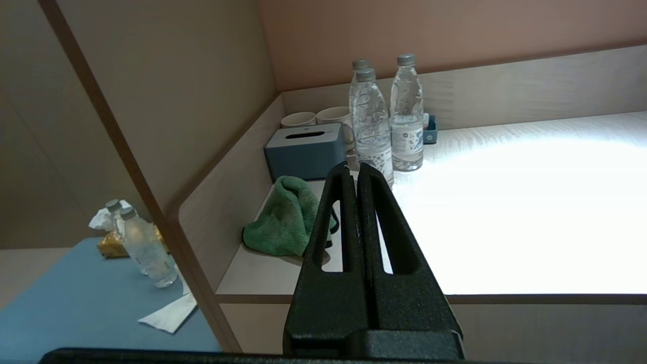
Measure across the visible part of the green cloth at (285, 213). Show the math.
Actual size: about 13.7 cm
Edges: (267, 254), (301, 179)
Apparent size = sqrt((301 - 267)^2 + (254 - 179)^2) = 82 px
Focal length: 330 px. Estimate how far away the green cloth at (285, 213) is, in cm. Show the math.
Distance from the camera = focal length * actual size / apparent size = 330 * 13.7 / 82 = 55.1 cm
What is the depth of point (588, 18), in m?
0.700
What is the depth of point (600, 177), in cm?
57.6
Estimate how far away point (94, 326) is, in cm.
78.2
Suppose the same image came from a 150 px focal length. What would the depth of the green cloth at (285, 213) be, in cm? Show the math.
Distance from the camera = focal length * actual size / apparent size = 150 * 13.7 / 82 = 25.1 cm
